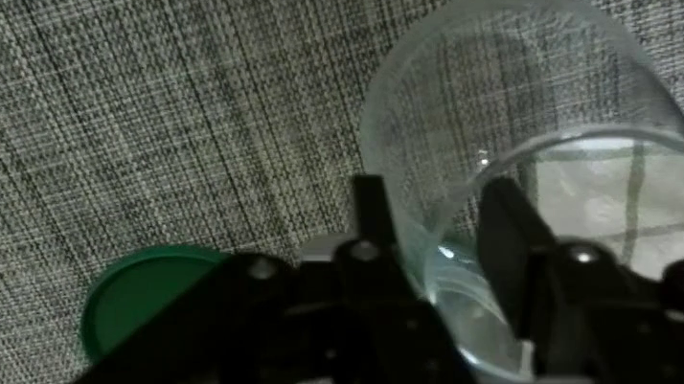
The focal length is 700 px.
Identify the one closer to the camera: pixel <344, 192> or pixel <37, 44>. pixel <37, 44>
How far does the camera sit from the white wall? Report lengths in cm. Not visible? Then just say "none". none
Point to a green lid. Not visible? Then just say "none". <145, 298>
